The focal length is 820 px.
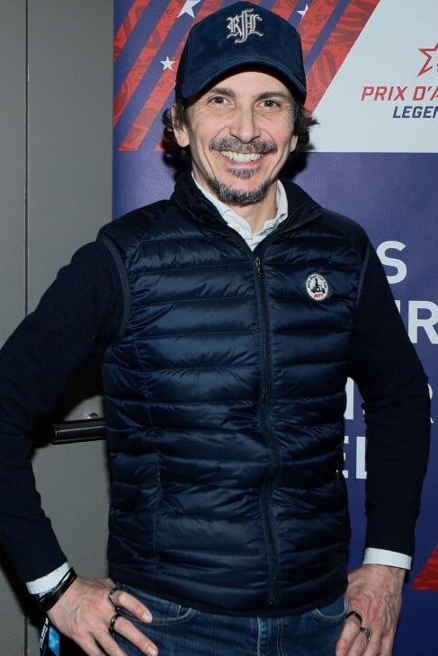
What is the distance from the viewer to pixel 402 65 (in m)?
1.81

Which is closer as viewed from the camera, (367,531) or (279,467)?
(279,467)

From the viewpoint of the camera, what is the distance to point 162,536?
1.37m

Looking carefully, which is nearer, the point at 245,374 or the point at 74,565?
the point at 245,374

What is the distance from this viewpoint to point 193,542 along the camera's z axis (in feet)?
4.46

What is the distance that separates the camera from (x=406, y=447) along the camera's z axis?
1.65m

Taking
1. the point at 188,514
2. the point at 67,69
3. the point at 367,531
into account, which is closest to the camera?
the point at 188,514

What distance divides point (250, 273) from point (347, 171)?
0.55 meters

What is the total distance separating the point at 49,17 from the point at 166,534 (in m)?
1.39

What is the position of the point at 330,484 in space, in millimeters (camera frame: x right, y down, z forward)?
(201, 282, 1480)

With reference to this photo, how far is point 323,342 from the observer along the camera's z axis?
1.48 meters

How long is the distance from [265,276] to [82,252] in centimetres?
32

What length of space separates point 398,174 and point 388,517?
0.75m

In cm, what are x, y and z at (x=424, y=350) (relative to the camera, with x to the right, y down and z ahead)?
(47, 5, 187)

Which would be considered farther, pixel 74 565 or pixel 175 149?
pixel 74 565

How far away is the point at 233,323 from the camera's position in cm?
141

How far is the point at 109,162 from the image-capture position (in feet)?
7.23

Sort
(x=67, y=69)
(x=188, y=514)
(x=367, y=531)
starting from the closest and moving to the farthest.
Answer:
1. (x=188, y=514)
2. (x=367, y=531)
3. (x=67, y=69)

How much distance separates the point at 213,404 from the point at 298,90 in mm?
600

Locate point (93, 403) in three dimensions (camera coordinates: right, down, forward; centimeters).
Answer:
(-34, 20, 220)

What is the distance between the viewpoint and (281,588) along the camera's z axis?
136 centimetres

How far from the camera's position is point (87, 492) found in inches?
89.1

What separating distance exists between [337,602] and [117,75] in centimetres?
120
